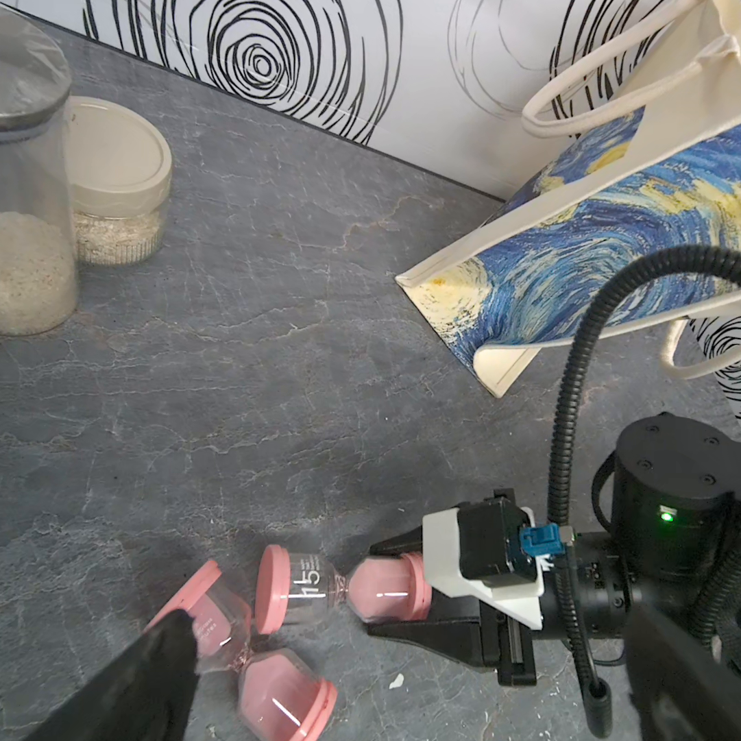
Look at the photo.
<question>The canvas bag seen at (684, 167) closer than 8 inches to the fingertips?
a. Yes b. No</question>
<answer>b.</answer>
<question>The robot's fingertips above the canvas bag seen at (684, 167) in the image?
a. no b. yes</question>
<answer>a.</answer>
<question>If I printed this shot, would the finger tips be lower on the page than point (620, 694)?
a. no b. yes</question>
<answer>a.</answer>
